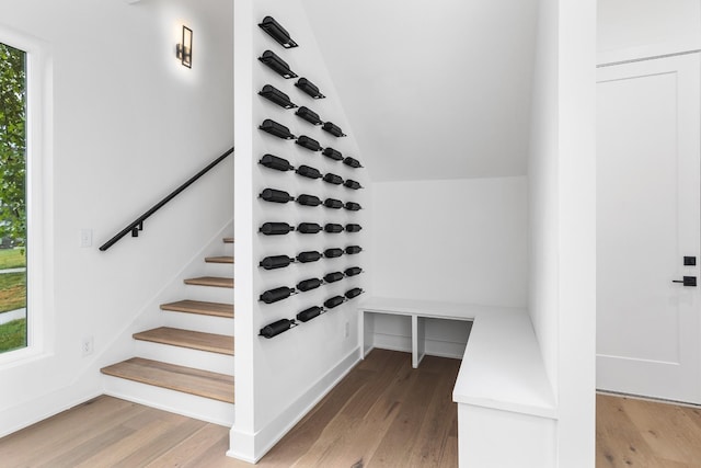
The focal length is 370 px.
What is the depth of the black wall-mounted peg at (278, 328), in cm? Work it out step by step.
Edges: (259, 336), (295, 320)
Actual size ≈ 20.4 cm
Apparent size = √((295 − 259)² + (336 − 320)²) = 39 px
Depth = focal length × actual size ÷ apparent size = 370 × 20.4 ÷ 39 = 193.5 cm
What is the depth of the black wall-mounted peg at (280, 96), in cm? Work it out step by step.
Edges: (261, 88), (296, 107)
Actual size ≈ 20.9 cm
Apparent size = √((296 − 261)² + (107 − 88)²) = 40 px
Depth = focal length × actual size ÷ apparent size = 370 × 20.9 ÷ 40 = 193.3 cm
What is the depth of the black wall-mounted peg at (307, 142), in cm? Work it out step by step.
Edges: (296, 138), (322, 149)
Actual size ≈ 17.3 cm
Apparent size = √((322 − 296)² + (149 − 138)²) = 28 px
Depth = focal length × actual size ÷ apparent size = 370 × 17.3 ÷ 28 = 228.6 cm
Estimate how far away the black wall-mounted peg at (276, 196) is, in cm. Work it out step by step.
Edges: (259, 194), (294, 199)
Actual size ≈ 18.7 cm
Apparent size = √((294 − 259)² + (199 − 194)²) = 35 px
Depth = focal length × actual size ÷ apparent size = 370 × 18.7 ÷ 35 = 197.7 cm
